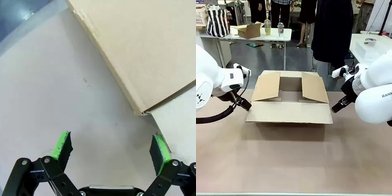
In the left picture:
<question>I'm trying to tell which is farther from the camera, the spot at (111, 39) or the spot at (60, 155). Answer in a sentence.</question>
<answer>Comparing the spot at (111, 39) with the spot at (60, 155), the object at greater depth is the spot at (111, 39).</answer>
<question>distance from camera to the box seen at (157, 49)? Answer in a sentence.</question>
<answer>The range from the camera to the box seen at (157, 49) is 5.1 inches.</answer>
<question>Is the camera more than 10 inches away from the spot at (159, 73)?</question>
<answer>no</answer>
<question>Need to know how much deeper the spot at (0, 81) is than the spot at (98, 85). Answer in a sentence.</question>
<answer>Subtracting the depth of the spot at (98, 85) from that of the spot at (0, 81) gives 1.7 inches.</answer>
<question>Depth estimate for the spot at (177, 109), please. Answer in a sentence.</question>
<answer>Along the camera's viewing axis, the spot at (177, 109) is 4.9 inches out.</answer>
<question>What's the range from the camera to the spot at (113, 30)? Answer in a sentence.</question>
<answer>In this image, the depth of the spot at (113, 30) is roughly 5.6 inches.</answer>
